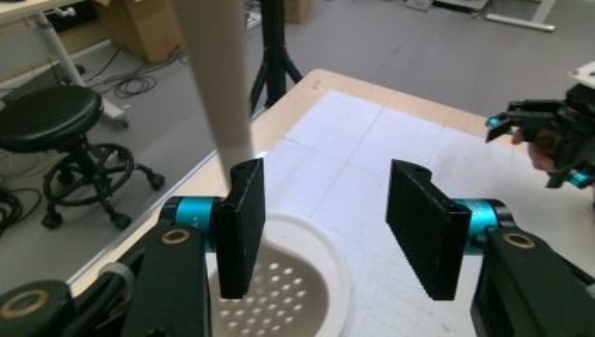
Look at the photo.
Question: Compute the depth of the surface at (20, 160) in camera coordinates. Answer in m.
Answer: It's about 1.474 metres away.

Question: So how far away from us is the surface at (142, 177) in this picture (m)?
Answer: Estimated at 1.394 metres.

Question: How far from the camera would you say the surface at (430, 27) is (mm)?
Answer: 2505 millimetres.

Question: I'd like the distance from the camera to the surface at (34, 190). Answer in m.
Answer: I'd estimate 1.345 metres.

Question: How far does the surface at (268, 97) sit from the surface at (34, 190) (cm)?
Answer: Looks like 115.9 centimetres.

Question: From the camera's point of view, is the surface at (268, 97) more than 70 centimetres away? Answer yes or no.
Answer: Yes.

